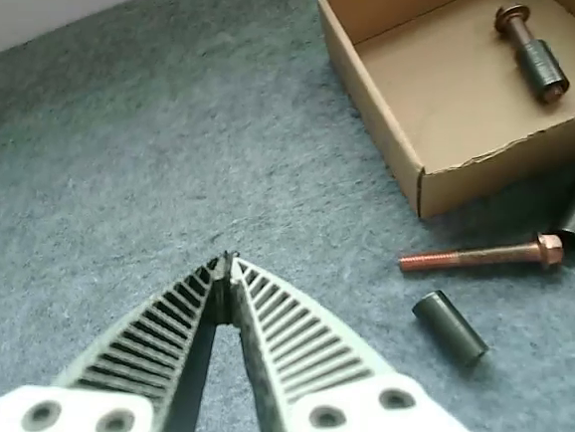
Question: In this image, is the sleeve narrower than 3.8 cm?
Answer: yes

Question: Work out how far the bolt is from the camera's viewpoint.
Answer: Its depth is about 22.5 cm.

